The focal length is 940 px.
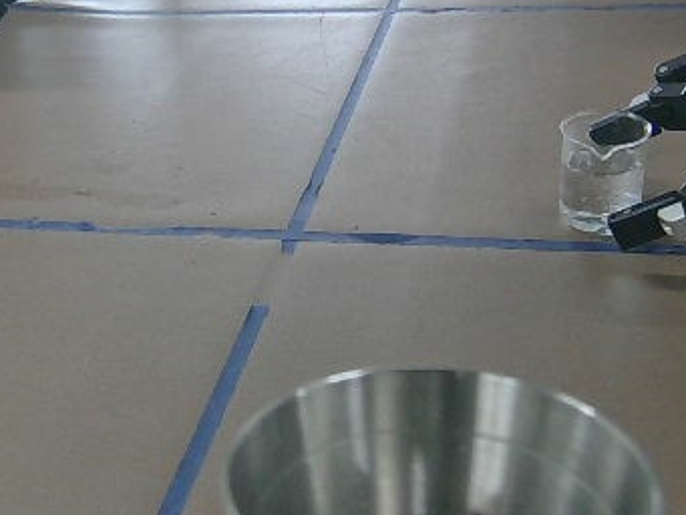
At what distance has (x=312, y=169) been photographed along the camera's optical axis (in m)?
0.636

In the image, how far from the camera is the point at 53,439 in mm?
436

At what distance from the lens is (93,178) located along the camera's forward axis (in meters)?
0.653

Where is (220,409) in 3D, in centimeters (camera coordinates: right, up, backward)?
(-5.8, -7.2, -44.4)

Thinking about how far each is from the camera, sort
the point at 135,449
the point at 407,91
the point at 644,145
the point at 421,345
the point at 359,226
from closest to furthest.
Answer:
the point at 135,449
the point at 421,345
the point at 644,145
the point at 359,226
the point at 407,91

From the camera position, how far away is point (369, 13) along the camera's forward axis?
88.9cm

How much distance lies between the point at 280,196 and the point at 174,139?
0.129 metres

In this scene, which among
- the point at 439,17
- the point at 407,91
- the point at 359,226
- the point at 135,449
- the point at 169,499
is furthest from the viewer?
the point at 439,17

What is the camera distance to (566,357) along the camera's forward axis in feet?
1.490

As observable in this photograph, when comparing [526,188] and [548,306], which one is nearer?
[548,306]

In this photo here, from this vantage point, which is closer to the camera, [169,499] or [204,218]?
[169,499]

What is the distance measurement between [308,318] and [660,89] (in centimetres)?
23.5

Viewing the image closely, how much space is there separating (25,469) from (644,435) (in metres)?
0.274

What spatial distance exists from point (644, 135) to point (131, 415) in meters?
0.309

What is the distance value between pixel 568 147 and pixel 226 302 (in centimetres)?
21.2

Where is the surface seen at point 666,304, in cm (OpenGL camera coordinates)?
(16.7, -2.4, -48.2)

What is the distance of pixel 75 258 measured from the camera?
1.858 ft

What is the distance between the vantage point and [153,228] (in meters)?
0.589

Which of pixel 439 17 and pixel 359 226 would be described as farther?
pixel 439 17

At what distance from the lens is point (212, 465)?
1.357 feet

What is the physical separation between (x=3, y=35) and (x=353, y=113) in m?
0.421

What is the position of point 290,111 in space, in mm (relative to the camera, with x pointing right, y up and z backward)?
(-40, 112, -720)

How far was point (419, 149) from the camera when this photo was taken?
0.648m
